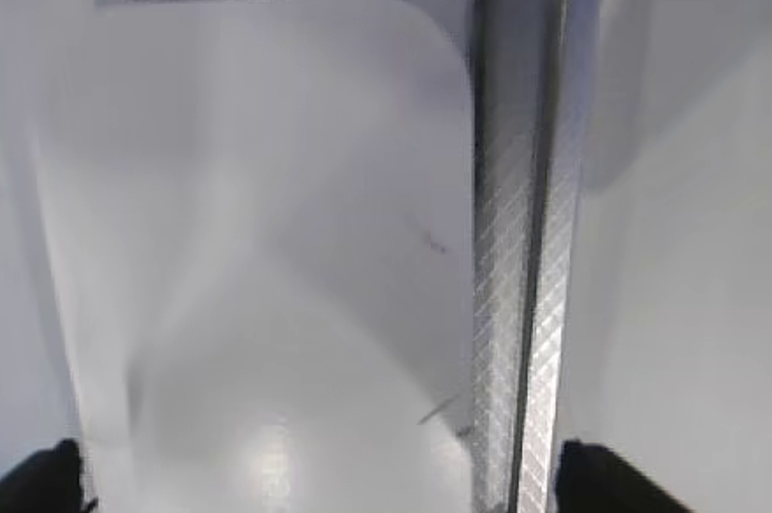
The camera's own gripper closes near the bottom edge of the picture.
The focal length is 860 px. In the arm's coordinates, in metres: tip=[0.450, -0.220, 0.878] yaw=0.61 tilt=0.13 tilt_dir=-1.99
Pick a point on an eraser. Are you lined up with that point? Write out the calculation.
Eraser: at (276, 357)
Spot straight below the gripper: (321, 449)
Offset right in the picture ≈ -0.006 m
Offset up in the picture ≈ 0.015 m
Picture right, in the arm's axes = (cos(yaw), sin(yaw)) = (cos(0.61), sin(0.61)) = (0.820, 0.573)
Picture up, in the arm's axes = (-sin(yaw), cos(yaw)) = (-0.573, 0.820)
Move = offset right × picture right + offset up × picture up = -0.006 × (0.820, 0.573) + 0.015 × (-0.573, 0.820) = (-0.014, 0.009) m
Goal = tip + move = (0.450, -0.220) + (-0.014, 0.009) = (0.436, -0.211) m
Distance to move = √((-0.014)² + 0.009²) = 0.017 m
Lined up (within 0.02 m)? 0.017 < 0.02, so yes
